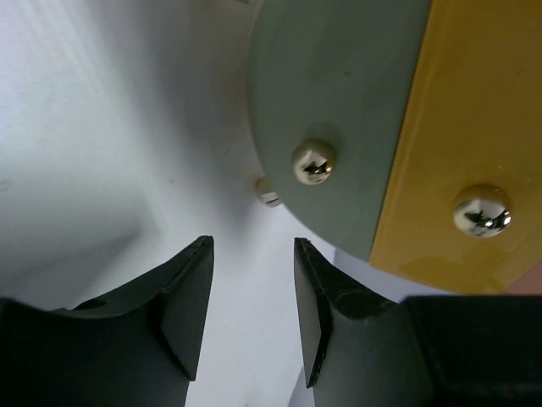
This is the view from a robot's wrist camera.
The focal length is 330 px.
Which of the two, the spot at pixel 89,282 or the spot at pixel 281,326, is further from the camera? the spot at pixel 281,326
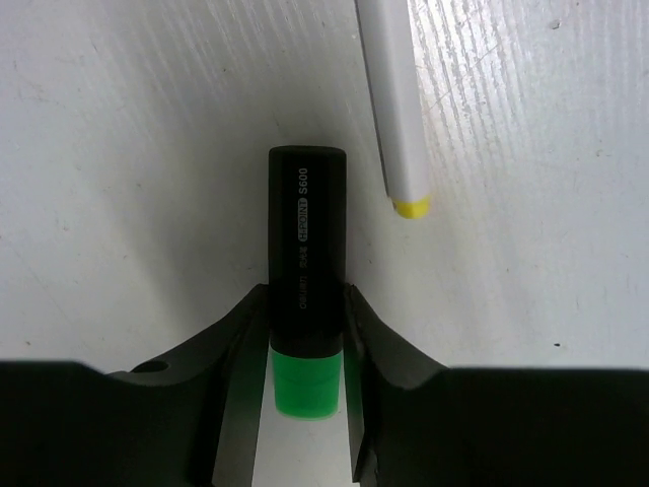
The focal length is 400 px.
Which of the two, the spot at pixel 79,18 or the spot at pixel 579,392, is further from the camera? the spot at pixel 79,18
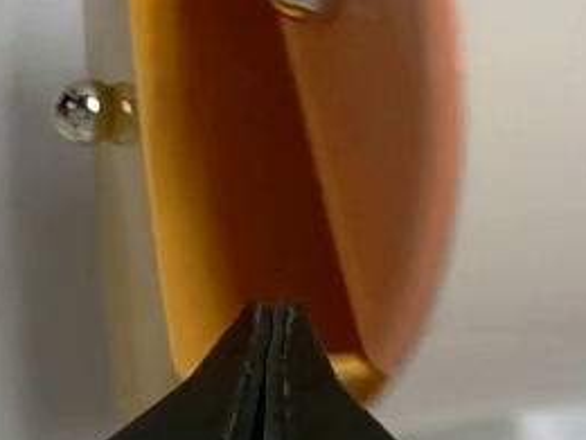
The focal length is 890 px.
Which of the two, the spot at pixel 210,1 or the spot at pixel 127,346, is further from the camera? the spot at pixel 210,1
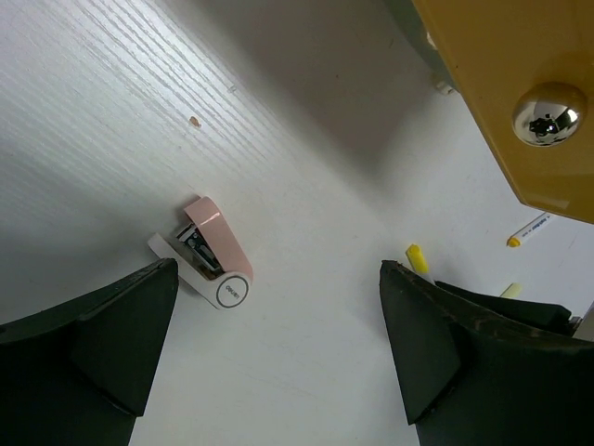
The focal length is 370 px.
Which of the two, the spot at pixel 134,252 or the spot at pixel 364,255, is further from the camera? the spot at pixel 364,255
